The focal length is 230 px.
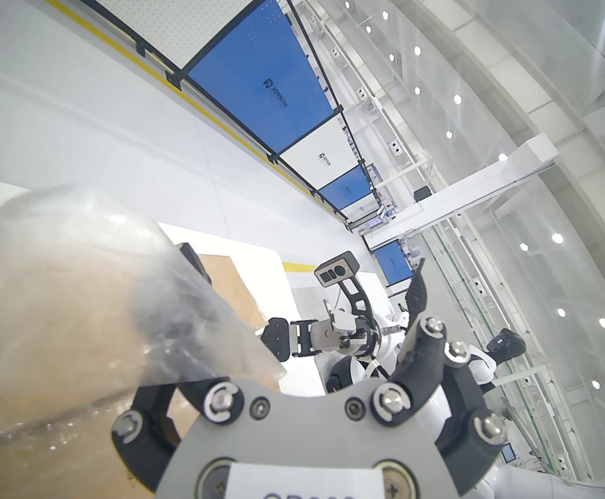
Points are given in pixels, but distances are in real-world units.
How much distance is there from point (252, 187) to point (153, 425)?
7.880ft

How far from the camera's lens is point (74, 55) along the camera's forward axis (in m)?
1.086

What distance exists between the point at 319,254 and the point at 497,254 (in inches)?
244.52

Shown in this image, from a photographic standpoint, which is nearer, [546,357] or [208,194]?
[208,194]

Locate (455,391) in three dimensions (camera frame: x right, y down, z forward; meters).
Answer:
(0.049, 0.047, 0.072)

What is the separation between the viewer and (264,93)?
2214 millimetres

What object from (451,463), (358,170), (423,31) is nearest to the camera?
(451,463)

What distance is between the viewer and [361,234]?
643.2 centimetres

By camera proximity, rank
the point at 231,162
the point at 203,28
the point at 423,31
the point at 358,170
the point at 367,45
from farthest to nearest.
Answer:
the point at 367,45
the point at 423,31
the point at 358,170
the point at 231,162
the point at 203,28

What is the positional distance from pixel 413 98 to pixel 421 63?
982mm

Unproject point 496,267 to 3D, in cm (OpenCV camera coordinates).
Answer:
(544.0, 54.0, 635.5)

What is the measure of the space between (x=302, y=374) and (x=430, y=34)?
7440mm

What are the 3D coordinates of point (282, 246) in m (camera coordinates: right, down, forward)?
(-0.263, -0.025, 2.352)

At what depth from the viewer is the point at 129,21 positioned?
1369mm

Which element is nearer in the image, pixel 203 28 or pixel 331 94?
pixel 203 28

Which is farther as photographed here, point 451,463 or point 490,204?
point 490,204

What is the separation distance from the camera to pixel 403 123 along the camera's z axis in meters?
6.495

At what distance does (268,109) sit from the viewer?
94.42 inches

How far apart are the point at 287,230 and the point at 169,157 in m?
1.410

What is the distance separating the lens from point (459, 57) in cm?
459.9

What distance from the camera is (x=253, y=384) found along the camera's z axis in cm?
6.5

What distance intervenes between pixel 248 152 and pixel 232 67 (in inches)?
32.37

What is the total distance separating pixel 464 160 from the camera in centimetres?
585.7
